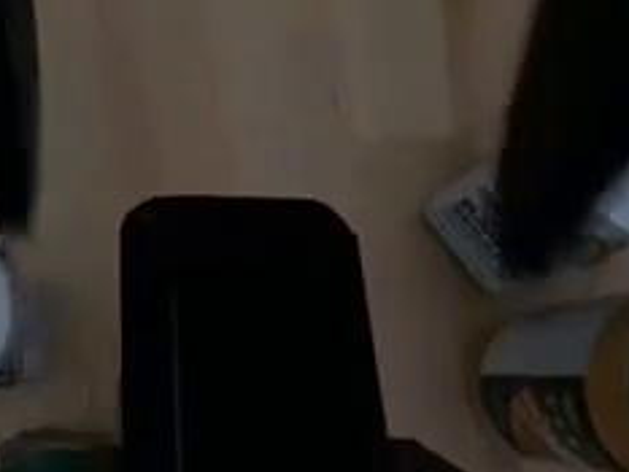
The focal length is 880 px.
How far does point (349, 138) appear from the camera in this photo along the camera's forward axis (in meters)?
0.352

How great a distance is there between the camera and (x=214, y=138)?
0.341 meters

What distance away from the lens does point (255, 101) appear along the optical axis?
34.7 cm

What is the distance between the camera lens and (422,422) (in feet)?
1.117

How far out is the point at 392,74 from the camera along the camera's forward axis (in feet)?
1.181

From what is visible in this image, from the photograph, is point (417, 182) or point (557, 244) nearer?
point (557, 244)

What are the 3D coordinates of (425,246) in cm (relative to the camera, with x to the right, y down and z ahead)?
(4.1, 0.5, 35.2)

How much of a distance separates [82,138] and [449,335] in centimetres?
16.0

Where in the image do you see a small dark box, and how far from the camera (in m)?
(236, 387), 0.099 m

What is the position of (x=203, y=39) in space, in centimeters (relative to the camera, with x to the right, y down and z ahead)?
(-4.4, -7.6, 34.7)

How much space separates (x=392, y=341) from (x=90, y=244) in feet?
0.398

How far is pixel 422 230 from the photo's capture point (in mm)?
352

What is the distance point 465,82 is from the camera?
1.199 ft

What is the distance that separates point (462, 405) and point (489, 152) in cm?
9.9

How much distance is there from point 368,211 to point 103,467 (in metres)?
0.262

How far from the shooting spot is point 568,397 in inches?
10.72

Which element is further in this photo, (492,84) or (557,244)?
(492,84)
